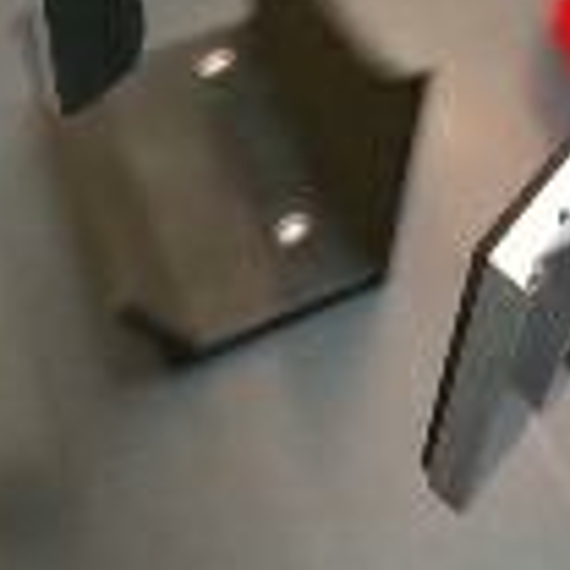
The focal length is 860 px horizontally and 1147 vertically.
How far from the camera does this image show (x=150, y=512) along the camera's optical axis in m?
0.273

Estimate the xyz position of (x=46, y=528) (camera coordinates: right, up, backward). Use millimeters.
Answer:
(-77, -59, -266)

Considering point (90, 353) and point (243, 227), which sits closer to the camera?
point (90, 353)

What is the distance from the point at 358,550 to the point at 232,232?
4.09 inches

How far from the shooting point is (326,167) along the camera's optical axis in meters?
0.338

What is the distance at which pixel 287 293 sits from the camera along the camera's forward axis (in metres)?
0.313

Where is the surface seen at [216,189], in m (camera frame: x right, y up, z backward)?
(-0.027, 0.027, -0.335)

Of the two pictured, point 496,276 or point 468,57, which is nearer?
point 496,276

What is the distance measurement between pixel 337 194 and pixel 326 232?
0.53 inches

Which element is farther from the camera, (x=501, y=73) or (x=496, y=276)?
(x=501, y=73)

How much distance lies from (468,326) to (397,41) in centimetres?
29.3

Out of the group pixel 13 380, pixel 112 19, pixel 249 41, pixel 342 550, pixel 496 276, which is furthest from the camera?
pixel 249 41

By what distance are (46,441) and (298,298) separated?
9.7 cm

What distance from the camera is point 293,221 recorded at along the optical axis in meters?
0.327

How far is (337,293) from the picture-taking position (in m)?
0.316

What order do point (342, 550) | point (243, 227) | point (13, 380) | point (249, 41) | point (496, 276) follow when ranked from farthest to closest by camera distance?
point (249, 41)
point (243, 227)
point (13, 380)
point (342, 550)
point (496, 276)

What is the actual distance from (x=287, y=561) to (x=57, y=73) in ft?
0.481

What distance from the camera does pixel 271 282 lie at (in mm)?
315

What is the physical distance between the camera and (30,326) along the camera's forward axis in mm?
305

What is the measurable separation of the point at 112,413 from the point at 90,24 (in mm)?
142

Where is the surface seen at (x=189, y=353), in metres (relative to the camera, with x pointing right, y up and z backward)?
(-0.034, -0.018, -0.298)

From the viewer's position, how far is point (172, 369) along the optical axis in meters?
0.301

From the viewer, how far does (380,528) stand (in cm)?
27.7
